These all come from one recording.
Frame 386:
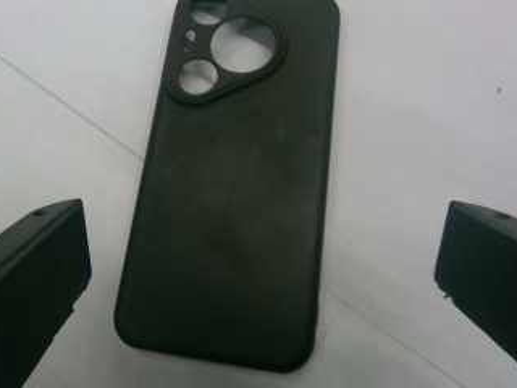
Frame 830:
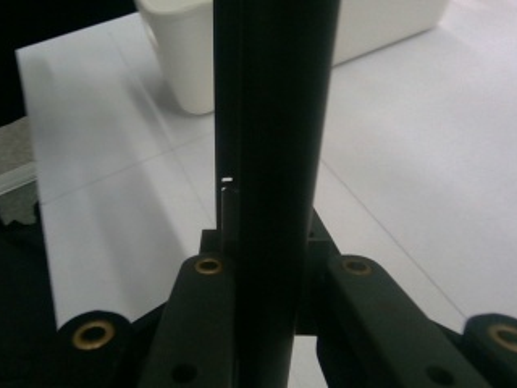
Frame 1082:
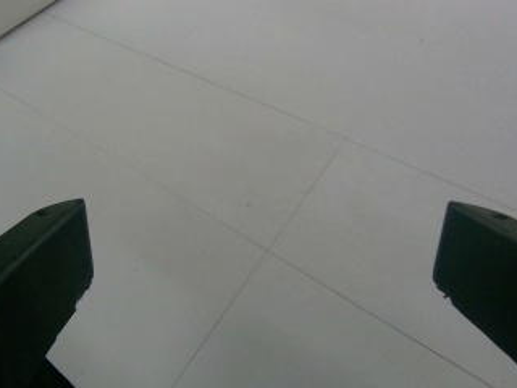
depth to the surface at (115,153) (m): 0.24
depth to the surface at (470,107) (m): 0.24
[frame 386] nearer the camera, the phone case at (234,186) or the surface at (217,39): phone case at (234,186)
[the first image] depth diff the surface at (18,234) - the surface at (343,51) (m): -0.10
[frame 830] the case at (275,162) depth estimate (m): 0.06
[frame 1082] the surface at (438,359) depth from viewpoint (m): 0.16
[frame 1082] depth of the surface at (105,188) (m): 0.22
